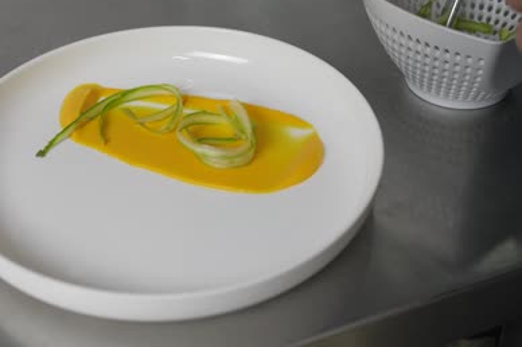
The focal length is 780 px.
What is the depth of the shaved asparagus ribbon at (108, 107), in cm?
82.0
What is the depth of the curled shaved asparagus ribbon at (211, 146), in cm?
78.0
